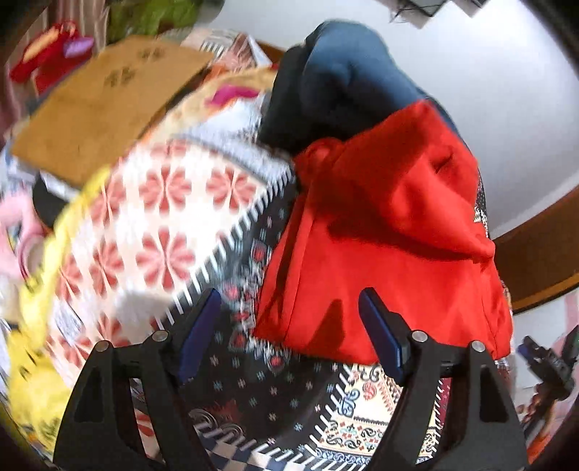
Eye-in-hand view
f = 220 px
Q1. Give the depth of the spot at x=389, y=223 relative to the camera. (Unit: cm)
A1. 16.8 cm

Q2. Give the depth of the spot at x=270, y=218 relative to the camera. (Unit: cm)
A2. 18.5 cm

Q3. Give the depth of the spot at x=334, y=64 relative to the camera. (Unit: cm)
A3. 12.2 cm

Q4. Give the depth of the spot at x=139, y=179 relative to the camera. (Unit: cm)
A4. 14.1 cm

Q5. Give the depth of the spot at x=266, y=54 relative to the camera. (Unit: cm)
A5. 58.2 cm

